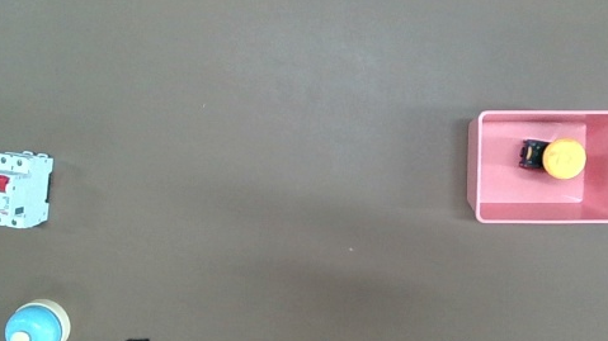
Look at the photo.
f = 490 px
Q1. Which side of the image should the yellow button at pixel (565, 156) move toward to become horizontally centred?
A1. Left

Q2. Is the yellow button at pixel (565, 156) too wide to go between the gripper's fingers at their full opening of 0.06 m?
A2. No

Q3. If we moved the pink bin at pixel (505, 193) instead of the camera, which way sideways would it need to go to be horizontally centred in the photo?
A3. Left

